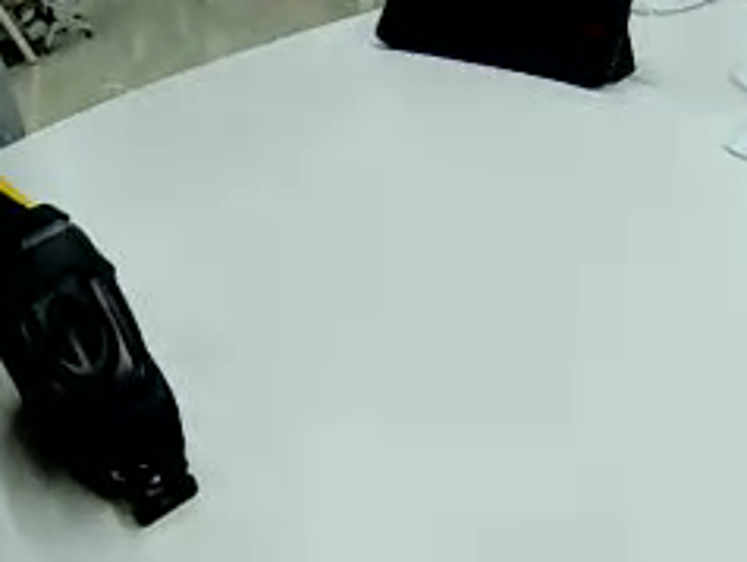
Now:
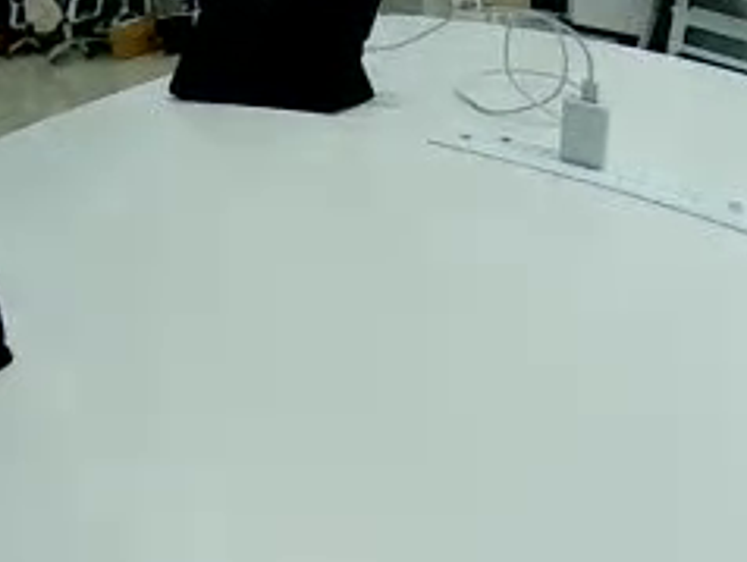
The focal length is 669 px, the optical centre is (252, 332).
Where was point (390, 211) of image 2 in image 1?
[720, 265]
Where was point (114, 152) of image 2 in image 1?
[318, 116]
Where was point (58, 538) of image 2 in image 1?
out of view
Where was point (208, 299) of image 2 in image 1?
[506, 409]
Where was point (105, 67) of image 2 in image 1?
out of view
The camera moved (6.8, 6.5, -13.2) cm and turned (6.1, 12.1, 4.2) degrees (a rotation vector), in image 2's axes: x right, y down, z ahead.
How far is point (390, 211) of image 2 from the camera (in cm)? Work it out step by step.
In image 1: (720, 265)
Lens distortion: too large to triangulate
Estimated depth ≈ 43.5 cm
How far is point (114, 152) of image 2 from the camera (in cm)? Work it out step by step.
In image 1: (318, 116)
Lens distortion: too large to triangulate
Estimated depth ≈ 59.7 cm
